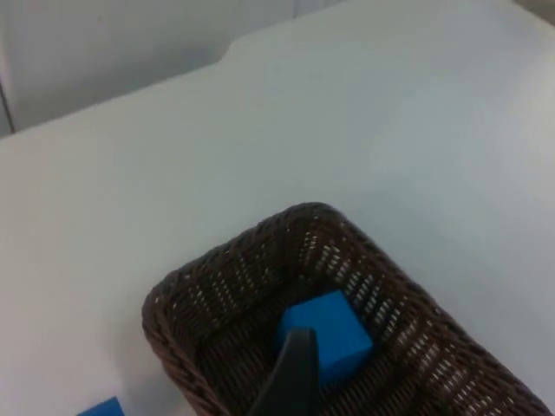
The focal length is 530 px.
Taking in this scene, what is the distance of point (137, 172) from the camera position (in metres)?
0.540

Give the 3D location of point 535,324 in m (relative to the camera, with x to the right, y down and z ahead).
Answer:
(0.236, 0.099, 0.499)

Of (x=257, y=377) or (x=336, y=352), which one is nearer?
(x=336, y=352)

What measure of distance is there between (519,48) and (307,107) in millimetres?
390

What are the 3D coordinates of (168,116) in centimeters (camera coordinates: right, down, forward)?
(-12.6, -11.4, 59.9)

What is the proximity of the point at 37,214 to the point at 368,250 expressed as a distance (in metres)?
0.300

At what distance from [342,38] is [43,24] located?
40.1cm

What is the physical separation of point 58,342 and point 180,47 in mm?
397

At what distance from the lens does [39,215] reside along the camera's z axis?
0.490 metres

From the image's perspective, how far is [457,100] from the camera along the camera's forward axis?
2.315 ft

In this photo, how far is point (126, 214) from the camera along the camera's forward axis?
0.505 metres

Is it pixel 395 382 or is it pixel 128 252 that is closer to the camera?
pixel 395 382

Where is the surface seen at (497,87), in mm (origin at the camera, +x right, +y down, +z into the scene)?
(298, -179, 739)

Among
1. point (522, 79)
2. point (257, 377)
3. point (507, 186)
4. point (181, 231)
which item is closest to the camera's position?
point (257, 377)

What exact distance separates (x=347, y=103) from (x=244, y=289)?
326 millimetres

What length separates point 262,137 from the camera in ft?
1.977

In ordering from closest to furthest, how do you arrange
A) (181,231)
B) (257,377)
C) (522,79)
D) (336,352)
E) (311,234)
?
(336,352) < (257,377) < (311,234) < (181,231) < (522,79)

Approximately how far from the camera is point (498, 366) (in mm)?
388

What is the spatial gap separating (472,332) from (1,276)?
41.0 cm

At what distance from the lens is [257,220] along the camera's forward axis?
1.723 feet

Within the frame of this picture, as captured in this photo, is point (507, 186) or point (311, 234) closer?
point (311, 234)

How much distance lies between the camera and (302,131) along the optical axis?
62.0 cm

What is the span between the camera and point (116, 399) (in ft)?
1.217
